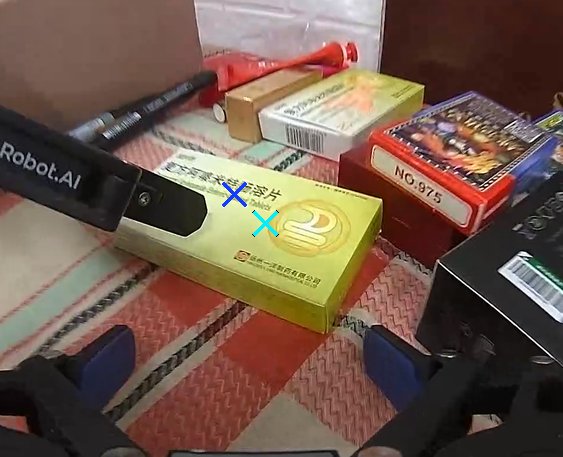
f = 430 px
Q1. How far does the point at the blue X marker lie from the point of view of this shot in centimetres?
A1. The depth is 20.6 cm.

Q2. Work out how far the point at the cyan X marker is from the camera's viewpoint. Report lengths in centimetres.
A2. It's 19.1 cm away.

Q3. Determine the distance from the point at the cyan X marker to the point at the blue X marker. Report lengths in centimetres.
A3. It's about 2.6 cm.

